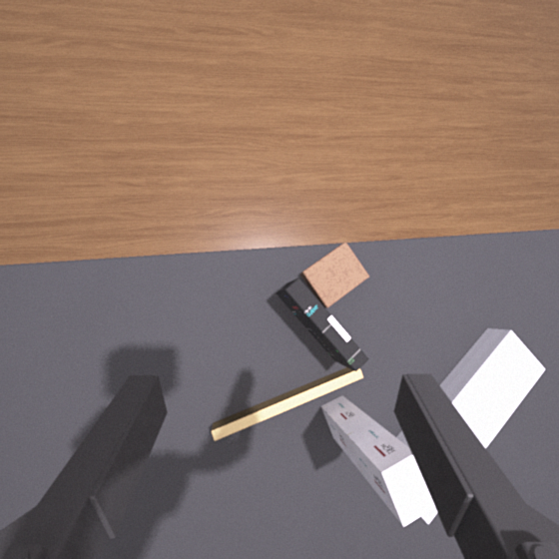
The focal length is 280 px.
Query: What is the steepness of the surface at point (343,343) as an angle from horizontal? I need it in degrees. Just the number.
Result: 0
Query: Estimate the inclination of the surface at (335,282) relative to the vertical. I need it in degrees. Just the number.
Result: 90
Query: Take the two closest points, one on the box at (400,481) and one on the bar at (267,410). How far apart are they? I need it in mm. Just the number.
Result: 17
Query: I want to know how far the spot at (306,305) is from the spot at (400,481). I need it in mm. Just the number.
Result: 146
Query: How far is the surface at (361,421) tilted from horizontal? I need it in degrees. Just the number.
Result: 90
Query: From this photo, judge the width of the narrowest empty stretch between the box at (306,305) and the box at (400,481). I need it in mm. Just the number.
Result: 40
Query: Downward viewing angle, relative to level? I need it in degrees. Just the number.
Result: 79
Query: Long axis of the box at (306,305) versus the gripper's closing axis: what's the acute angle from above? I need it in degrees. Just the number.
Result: 49
